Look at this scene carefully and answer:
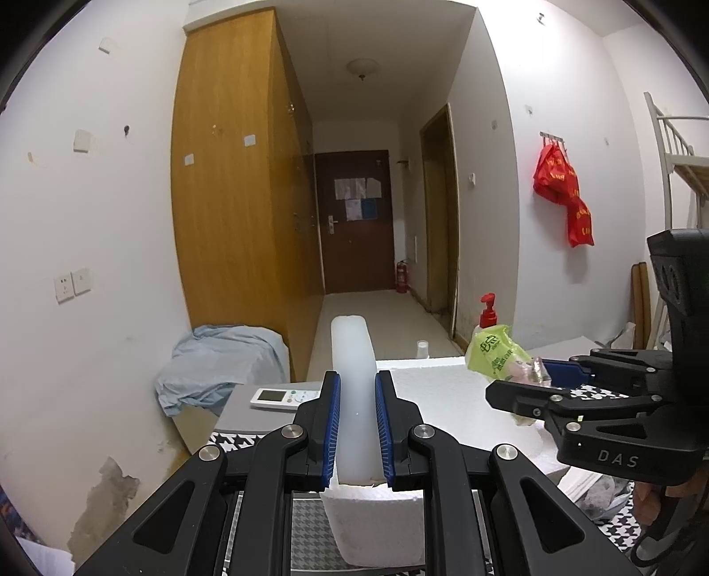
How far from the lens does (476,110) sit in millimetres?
1320

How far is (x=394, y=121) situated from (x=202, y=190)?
324.1 cm

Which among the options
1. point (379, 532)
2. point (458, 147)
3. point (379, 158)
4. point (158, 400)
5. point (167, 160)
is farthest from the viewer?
point (379, 158)

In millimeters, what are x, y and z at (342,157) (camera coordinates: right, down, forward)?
(-201, -2110, 3402)

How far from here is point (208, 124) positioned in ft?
3.412

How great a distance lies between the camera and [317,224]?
3676 mm

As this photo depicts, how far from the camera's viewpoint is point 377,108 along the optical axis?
2.848m

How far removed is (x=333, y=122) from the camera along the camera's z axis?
3.222m

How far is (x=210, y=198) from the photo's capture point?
1.176m

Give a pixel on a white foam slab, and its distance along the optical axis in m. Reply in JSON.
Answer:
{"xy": [353, 377], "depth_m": 0.127}

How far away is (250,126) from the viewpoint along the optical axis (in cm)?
107.5

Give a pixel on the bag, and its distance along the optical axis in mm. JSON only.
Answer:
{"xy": [499, 352], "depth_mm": 163}

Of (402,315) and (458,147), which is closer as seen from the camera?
(458,147)

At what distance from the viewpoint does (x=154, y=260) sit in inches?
41.05

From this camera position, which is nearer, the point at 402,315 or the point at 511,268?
the point at 511,268

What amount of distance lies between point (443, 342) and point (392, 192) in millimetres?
2348

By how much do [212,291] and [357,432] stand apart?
1466 millimetres

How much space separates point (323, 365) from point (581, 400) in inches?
81.59

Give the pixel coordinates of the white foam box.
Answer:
[448,399]

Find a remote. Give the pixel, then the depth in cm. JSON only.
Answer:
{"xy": [284, 397], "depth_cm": 47.4}

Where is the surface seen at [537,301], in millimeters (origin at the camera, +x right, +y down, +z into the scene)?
(1056, -38, 1342)
